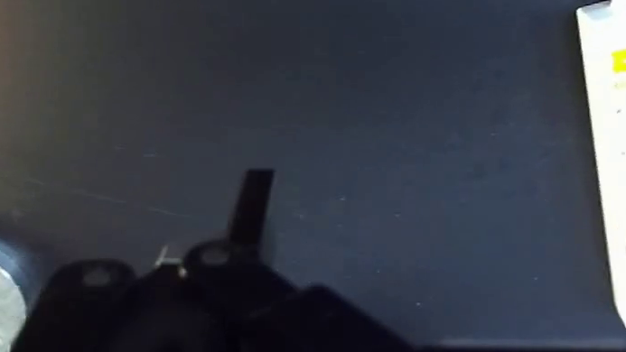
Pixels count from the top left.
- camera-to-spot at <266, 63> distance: 574mm.
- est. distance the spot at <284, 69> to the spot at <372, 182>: 140mm.
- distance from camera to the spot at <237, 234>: 127mm.
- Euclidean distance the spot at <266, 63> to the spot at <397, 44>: 116mm.
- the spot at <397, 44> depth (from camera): 554mm.
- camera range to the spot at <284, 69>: 576mm.
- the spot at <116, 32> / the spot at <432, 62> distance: 274mm.
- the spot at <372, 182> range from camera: 629mm.
